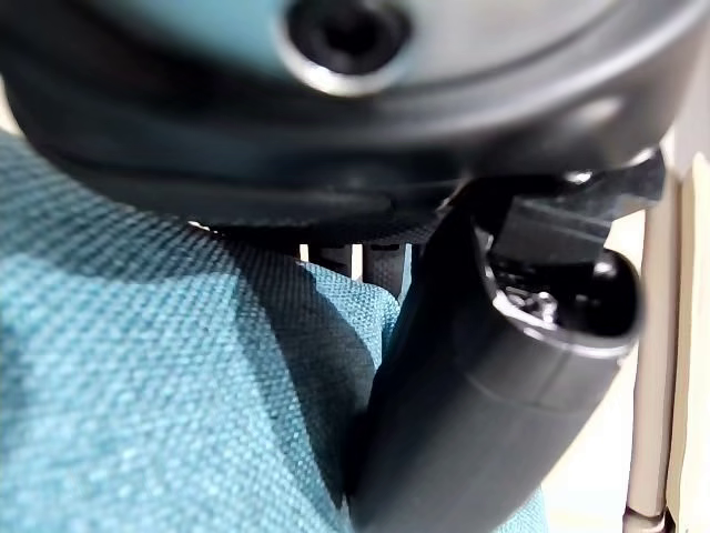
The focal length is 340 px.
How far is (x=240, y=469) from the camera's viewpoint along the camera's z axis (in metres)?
0.061

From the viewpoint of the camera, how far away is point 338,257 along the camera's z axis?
123 mm

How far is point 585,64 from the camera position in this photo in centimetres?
4.4

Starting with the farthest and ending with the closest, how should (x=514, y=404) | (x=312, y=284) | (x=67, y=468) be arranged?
(x=312, y=284) > (x=514, y=404) > (x=67, y=468)

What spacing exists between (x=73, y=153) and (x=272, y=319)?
0.140 feet

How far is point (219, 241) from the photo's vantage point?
7.3cm

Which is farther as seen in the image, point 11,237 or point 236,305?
point 236,305

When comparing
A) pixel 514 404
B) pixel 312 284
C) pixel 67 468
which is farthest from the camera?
pixel 312 284

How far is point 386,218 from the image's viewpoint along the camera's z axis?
77 mm

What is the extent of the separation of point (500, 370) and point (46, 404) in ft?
0.218

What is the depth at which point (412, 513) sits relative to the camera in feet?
0.261

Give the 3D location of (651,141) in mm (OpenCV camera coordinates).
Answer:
(47, -23, 56)

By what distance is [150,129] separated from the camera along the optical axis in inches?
1.91

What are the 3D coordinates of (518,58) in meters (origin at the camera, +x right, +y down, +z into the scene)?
(0.019, -0.029, 0.044)

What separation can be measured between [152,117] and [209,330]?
3.7 centimetres

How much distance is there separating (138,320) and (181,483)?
26 millimetres

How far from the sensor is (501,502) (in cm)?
7.7

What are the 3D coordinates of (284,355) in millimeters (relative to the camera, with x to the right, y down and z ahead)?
(-18, 16, 71)

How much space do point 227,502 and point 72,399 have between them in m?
0.030

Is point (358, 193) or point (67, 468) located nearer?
point (67, 468)

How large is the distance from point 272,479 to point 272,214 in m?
0.052

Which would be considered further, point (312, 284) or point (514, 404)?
point (312, 284)

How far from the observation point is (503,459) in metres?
0.069
